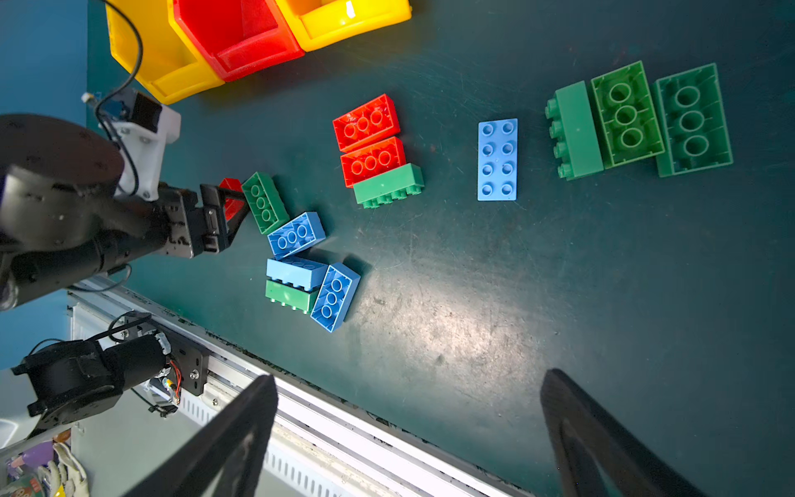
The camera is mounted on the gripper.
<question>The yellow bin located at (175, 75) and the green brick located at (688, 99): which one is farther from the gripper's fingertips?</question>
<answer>yellow bin</answer>
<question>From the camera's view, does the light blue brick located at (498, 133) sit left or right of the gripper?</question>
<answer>right</answer>
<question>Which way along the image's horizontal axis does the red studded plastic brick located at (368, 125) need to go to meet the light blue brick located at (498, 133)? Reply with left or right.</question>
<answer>right</answer>
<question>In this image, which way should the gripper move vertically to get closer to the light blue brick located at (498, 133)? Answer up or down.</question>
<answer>up</answer>
